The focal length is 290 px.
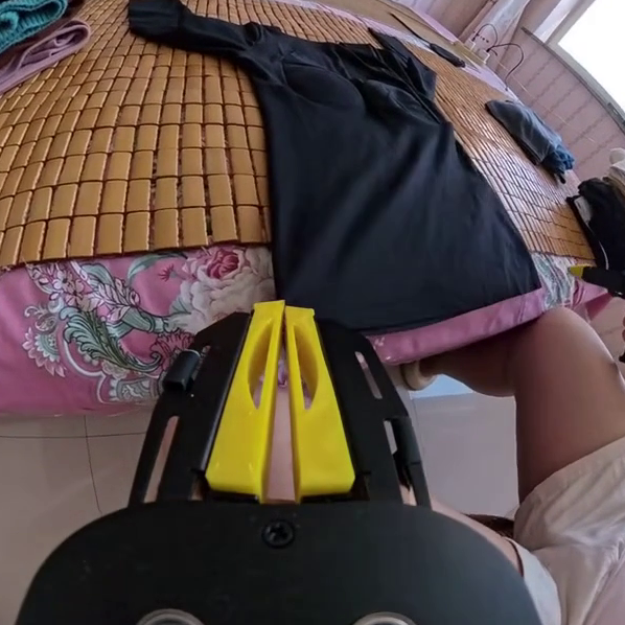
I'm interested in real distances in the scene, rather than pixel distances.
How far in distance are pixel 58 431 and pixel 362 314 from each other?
743 millimetres

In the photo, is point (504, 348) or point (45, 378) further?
point (504, 348)

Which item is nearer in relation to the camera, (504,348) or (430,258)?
(430,258)

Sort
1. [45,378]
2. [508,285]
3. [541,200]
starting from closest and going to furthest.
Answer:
[45,378] < [508,285] < [541,200]

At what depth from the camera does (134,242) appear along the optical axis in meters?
0.203

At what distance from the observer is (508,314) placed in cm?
37.6

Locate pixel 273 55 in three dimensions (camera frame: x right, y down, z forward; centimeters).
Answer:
(-5.7, -41.9, 36.6)

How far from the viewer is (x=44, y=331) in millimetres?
163

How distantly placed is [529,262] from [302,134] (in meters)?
0.403

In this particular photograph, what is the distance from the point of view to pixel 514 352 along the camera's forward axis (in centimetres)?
45.8

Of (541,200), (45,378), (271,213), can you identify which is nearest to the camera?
(45,378)

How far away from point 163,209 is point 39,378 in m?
0.175

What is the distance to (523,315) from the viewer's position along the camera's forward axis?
0.398m

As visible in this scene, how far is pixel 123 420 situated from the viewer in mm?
577

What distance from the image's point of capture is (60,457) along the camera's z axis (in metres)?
0.480

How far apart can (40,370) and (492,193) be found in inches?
25.28

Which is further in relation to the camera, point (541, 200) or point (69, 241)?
point (541, 200)

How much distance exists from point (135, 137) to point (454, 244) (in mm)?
388

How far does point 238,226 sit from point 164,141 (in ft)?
0.433

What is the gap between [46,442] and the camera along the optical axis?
476mm

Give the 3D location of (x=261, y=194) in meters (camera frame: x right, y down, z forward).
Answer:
(-0.047, -0.110, 0.259)

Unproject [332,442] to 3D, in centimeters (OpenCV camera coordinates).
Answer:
(0.5, 3.3, 7.0)

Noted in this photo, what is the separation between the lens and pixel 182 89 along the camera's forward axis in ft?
0.911
